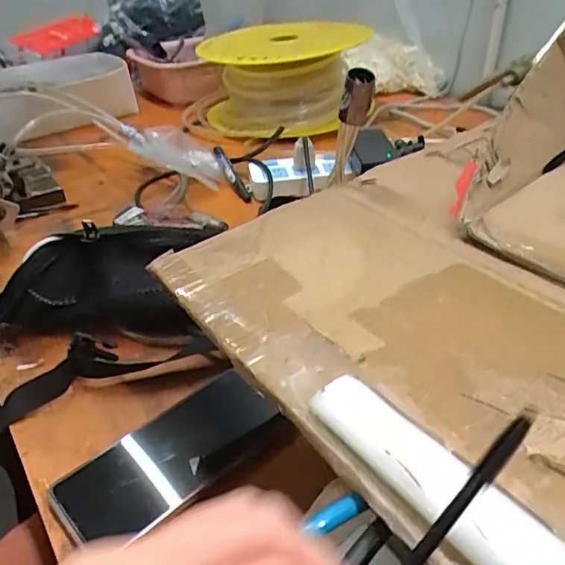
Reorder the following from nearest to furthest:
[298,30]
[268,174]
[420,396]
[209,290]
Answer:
[420,396] < [209,290] < [268,174] < [298,30]

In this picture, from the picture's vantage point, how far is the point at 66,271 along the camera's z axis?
503mm

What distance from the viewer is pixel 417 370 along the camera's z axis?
25.8 cm

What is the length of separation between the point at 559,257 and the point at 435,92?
84.6cm

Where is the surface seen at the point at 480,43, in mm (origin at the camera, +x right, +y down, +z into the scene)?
(362, -438, 1006)

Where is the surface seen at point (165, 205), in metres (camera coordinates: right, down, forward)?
(-0.143, -0.094, 0.669)

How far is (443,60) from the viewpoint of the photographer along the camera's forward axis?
1.039 meters

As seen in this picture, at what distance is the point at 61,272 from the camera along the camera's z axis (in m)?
0.500

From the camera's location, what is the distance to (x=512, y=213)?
348 millimetres

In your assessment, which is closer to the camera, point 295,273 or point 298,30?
point 295,273

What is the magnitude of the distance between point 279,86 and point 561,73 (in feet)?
1.944

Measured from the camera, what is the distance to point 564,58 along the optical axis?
15.55 inches

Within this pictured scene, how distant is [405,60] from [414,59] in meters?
0.019

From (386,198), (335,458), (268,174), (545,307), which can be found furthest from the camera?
(268,174)

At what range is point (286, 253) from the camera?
1.184 feet

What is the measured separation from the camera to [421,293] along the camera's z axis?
12.28 inches

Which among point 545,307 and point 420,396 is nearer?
point 420,396

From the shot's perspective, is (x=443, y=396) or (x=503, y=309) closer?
(x=443, y=396)

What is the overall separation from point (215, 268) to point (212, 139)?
2.000ft

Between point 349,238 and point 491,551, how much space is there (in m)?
0.227

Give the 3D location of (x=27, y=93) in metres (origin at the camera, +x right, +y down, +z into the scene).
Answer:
(-0.424, -0.315, 0.915)

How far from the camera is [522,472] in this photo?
0.687ft

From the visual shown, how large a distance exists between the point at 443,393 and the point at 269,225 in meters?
0.194
